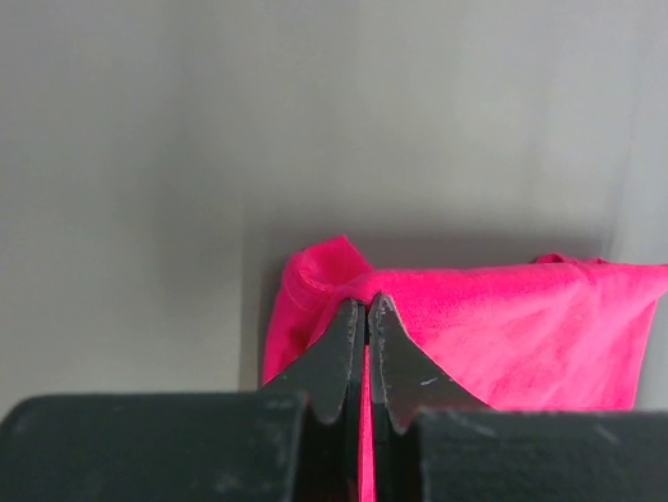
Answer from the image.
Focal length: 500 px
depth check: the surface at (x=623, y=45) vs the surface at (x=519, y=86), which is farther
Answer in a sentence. It would be the surface at (x=623, y=45).
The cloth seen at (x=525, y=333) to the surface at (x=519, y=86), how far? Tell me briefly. About 0.111 m.
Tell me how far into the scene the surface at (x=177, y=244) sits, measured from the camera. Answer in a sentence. The depth is 0.149 m.
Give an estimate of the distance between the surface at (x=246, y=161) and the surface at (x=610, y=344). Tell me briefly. Looks like 0.222 m.
